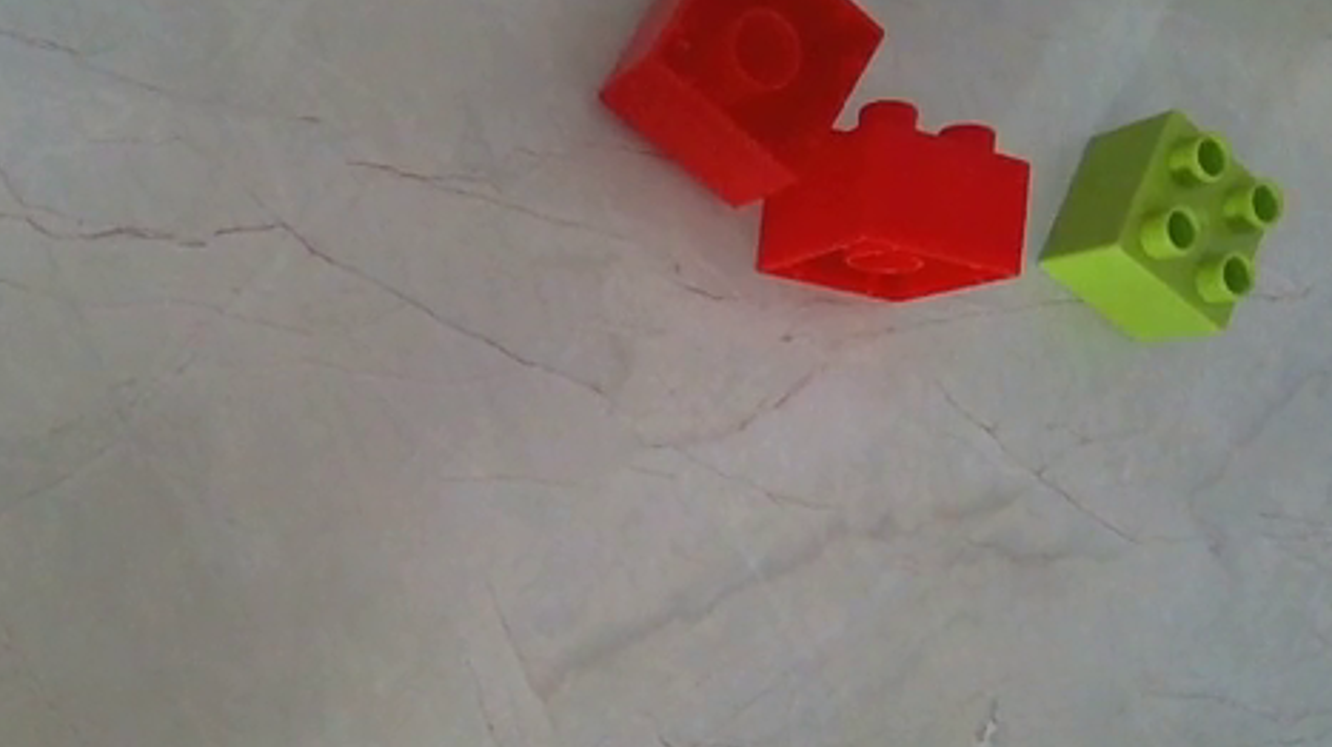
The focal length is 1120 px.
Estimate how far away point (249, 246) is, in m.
0.171
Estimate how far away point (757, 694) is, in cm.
20.2
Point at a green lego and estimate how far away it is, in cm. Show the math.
Pixel: (1162, 226)
Edge pixels: (1076, 175), (1254, 285)
Size in the image = sqrt((1254 - 1076)^2 + (285 - 175)^2) = 209 px
Actual size: about 3.9 cm
Distance = focal length * actual size / size in the image = 1120 * 3.9 / 209 = 20.9 cm
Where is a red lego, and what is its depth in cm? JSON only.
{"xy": [737, 72], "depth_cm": 17.4}
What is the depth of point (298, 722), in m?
0.174
